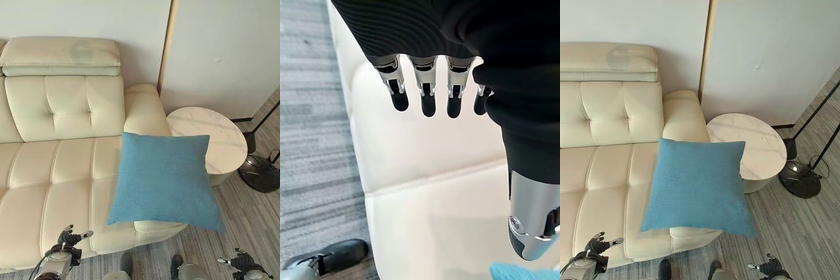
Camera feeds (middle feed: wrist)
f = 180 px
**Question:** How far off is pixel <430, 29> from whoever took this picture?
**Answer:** 7.6 cm, roughly.

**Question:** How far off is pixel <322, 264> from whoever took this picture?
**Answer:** 45.3 cm, roughly.

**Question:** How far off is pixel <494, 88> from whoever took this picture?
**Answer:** 5.8 cm, roughly.

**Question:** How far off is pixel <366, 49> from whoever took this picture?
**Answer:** 9.7 cm, roughly.

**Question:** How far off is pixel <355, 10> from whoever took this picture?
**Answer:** 7.2 cm, roughly.

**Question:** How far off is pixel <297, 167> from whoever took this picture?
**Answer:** 52.7 cm, roughly.

